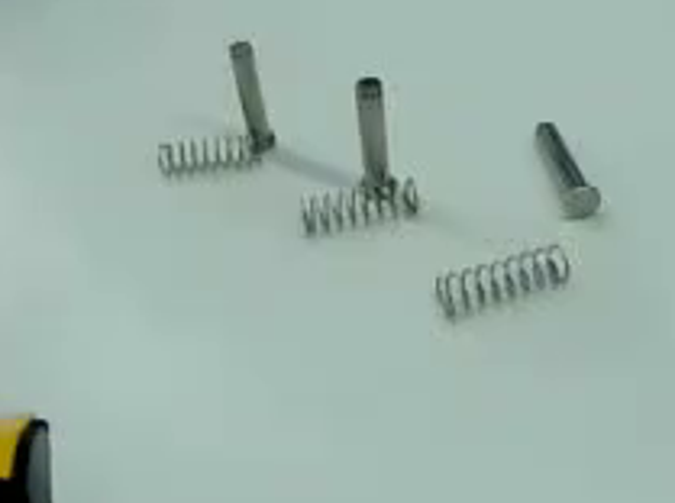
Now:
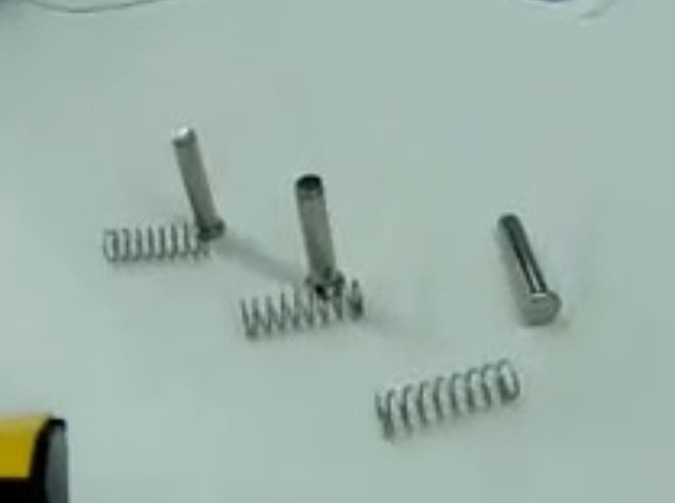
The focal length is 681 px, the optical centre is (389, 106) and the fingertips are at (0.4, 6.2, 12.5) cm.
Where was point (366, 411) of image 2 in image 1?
[425, 294]
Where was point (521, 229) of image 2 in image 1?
[557, 135]
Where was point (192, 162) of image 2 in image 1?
[247, 73]
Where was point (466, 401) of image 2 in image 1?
[520, 283]
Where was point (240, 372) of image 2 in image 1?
[294, 271]
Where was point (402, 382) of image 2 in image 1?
[460, 265]
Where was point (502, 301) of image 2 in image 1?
[545, 198]
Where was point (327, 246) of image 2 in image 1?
[382, 150]
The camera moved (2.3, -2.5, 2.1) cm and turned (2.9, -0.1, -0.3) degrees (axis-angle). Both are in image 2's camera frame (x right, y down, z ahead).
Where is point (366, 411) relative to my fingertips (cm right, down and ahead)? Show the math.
Match in image 1: (425, 294)
Lens distortion: too large to triangulate
Estimated depth: about 23.5 cm
Right of the camera: about -0.8 cm
Down from the camera: about 11.3 cm
From the fingertips = (right, down, depth) - fingertips = (-0.8, 11.3, 23.5) - (0.4, 6.2, 12.5) = (-1.2, 5.1, 11.0) cm
Between the fingers? no
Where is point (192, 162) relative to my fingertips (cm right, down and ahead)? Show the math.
Match in image 1: (247, 73)
Lens distortion: too large to triangulate
Estimated depth: about 30.1 cm
Right of the camera: about -9.0 cm
Down from the camera: about 2.6 cm
From the fingertips = (right, down, depth) - fingertips = (-9.0, 2.6, 30.1) - (0.4, 6.2, 12.5) = (-9.4, -3.6, 17.6) cm
Between the fingers? no
